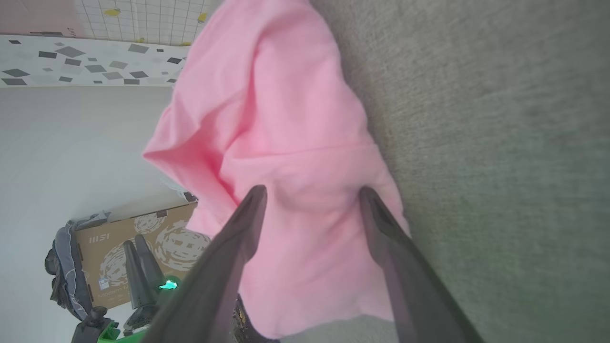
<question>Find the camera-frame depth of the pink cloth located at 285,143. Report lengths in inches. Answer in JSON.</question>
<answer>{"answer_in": 4.2}</answer>
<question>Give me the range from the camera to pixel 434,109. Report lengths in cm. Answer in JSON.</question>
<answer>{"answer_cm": 8.8}</answer>
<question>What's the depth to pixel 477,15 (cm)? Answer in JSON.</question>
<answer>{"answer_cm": 7.2}</answer>
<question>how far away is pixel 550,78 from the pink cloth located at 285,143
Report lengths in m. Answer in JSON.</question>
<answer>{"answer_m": 0.089}</answer>
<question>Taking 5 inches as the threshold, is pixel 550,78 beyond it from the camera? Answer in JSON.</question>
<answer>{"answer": false}</answer>
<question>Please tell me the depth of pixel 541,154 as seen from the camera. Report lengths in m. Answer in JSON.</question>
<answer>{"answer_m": 0.066}</answer>
